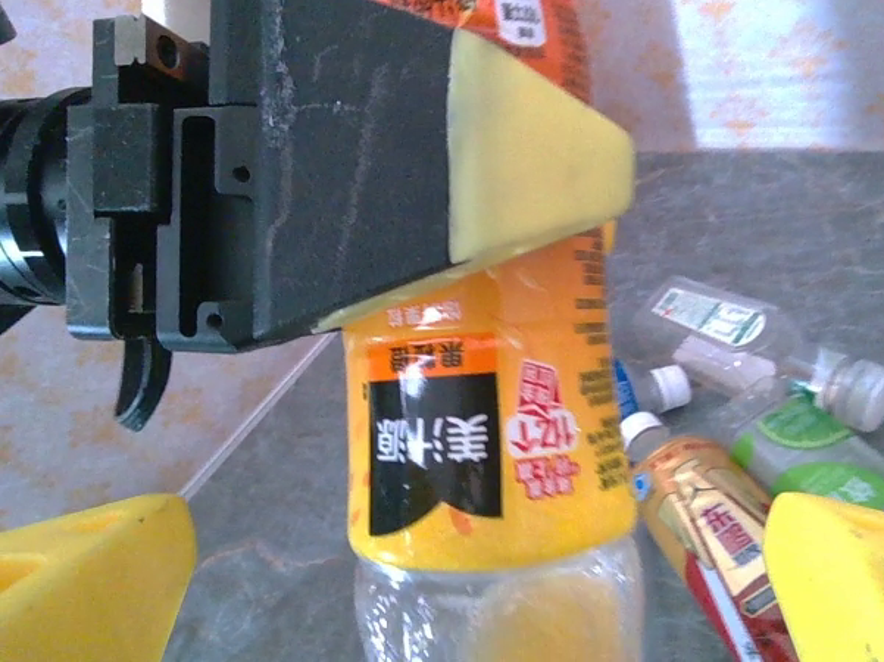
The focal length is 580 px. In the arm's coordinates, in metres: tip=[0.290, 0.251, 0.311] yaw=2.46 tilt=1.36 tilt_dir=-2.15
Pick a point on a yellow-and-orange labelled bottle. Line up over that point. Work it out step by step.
Yellow-and-orange labelled bottle: at (471, 442)
Spot straight below the gripper: (527, 570)
Gap right in the picture ≈ -0.002 m
Gap up in the picture ≈ 0.018 m
Picture right, in the arm's axes = (cos(yaw), sin(yaw)) = (cos(2.46), sin(2.46)) = (-0.777, 0.630)
Picture up, in the arm's axes = (-sin(yaw), cos(yaw)) = (-0.630, -0.777)
Move = gap right × picture right + gap up × picture up = -0.002 × (-0.777, 0.630) + 0.018 × (-0.630, -0.777) = (-0.010, -0.015) m
Target = tip + move = (0.290, 0.251) + (-0.010, -0.015) = (0.280, 0.236) m
Distance to move = √((-0.010)² + (-0.015)²) = 0.018 m
Lined up to begin with (within 0.02 m)? 0.018 < 0.02, so yes
